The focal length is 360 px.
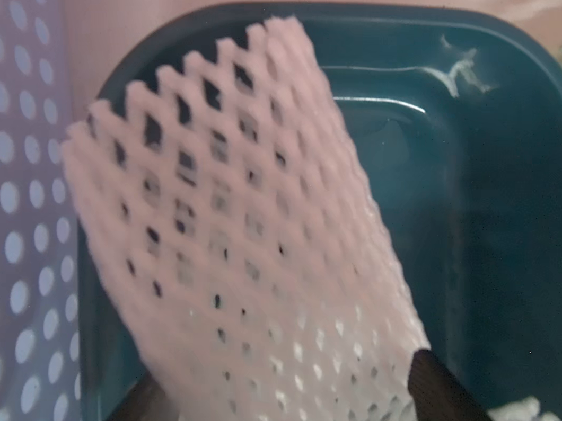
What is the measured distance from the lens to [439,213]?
175 millimetres

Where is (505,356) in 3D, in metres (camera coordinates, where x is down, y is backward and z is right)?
(0.058, -0.157, 0.097)

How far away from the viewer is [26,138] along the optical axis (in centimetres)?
11.9

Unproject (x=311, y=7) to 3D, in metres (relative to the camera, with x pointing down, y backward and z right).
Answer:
(-0.056, -0.099, 0.009)

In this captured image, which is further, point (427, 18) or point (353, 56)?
point (353, 56)

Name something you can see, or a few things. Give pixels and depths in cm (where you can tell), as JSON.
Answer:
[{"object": "white foam mesh net", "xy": [243, 233]}, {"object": "dark teal plastic tub", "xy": [556, 106], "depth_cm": 11.4}]

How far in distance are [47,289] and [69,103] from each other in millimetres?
75

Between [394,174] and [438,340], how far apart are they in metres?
0.081

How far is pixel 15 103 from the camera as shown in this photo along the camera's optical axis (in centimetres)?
11.3

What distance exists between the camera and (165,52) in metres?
0.099

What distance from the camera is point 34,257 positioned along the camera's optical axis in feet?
0.396

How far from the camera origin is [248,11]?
0.098 meters

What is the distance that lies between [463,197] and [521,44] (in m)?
0.077

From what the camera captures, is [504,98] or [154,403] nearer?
[154,403]

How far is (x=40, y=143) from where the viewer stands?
12.9cm

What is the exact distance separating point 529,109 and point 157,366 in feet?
0.462

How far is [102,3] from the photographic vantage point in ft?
0.511

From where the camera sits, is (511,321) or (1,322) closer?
(1,322)
